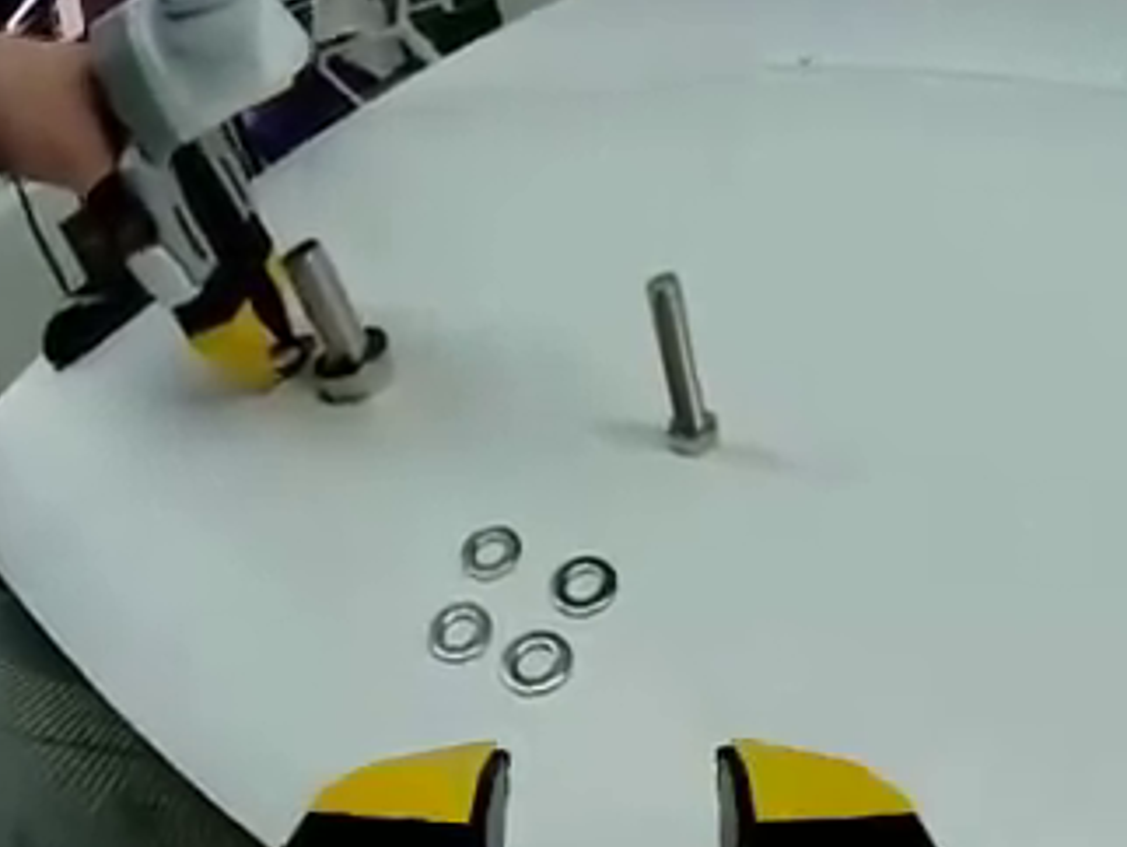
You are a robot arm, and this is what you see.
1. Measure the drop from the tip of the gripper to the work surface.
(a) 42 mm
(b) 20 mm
(a)
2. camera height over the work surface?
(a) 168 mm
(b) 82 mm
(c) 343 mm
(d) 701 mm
(a)
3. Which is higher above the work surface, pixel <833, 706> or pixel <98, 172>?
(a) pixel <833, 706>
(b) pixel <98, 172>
(b)
